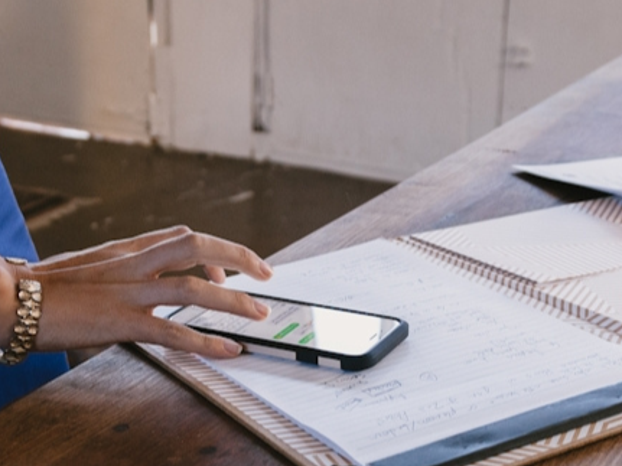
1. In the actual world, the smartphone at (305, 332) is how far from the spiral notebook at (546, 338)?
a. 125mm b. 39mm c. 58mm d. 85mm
a
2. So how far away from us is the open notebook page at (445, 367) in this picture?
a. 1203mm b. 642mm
b
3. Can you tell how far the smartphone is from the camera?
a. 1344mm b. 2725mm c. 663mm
c
